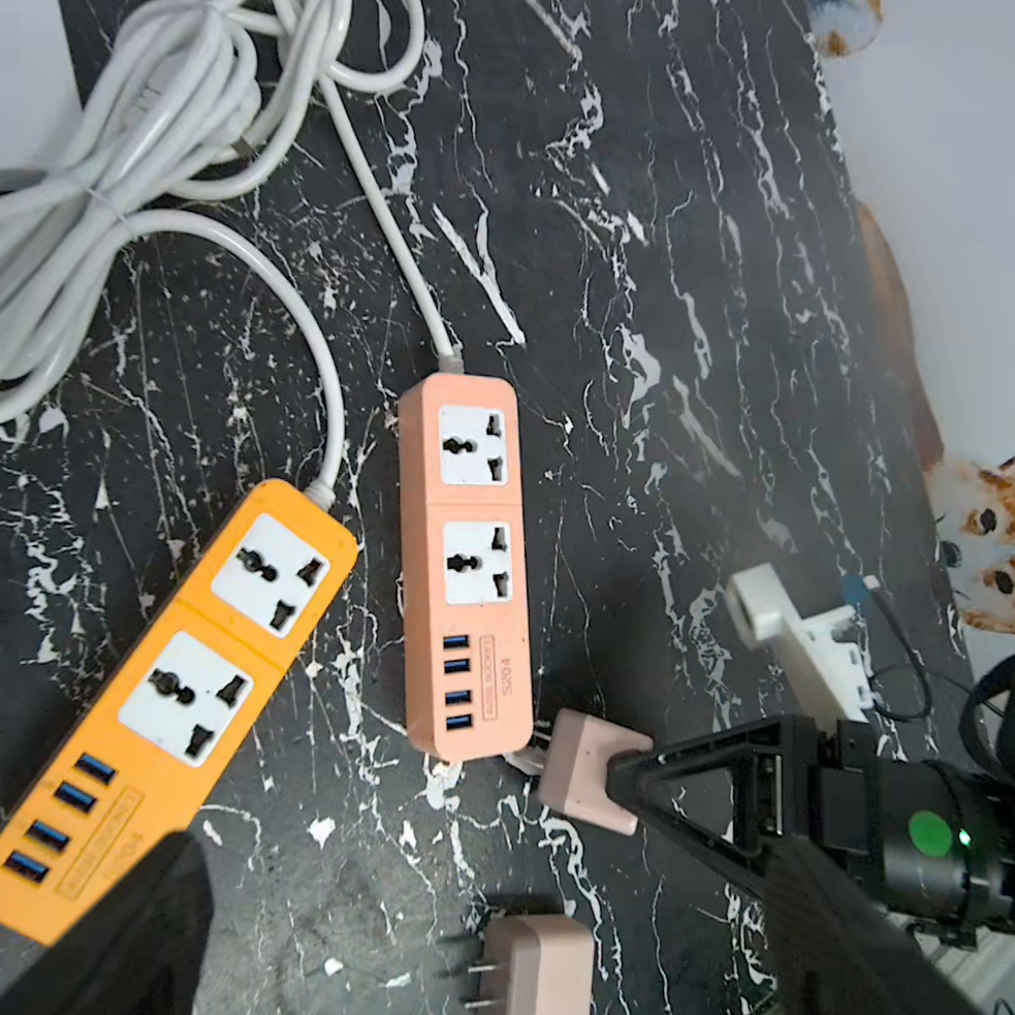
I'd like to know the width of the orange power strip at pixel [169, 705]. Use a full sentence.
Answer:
The real width of the orange power strip at pixel [169, 705] is roughly 48 mm.
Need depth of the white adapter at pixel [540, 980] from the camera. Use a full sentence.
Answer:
The distance from the camera to the white adapter at pixel [540, 980] is 298 mm.
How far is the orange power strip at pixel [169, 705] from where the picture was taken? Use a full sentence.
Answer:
The distance from the camera to the orange power strip at pixel [169, 705] is 240 mm.
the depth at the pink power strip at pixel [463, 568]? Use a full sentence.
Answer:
The pink power strip at pixel [463, 568] lies at roughly 303 mm from the camera.
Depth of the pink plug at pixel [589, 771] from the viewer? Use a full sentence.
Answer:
Relative to the camera, the pink plug at pixel [589, 771] sits at a depth of 313 mm.
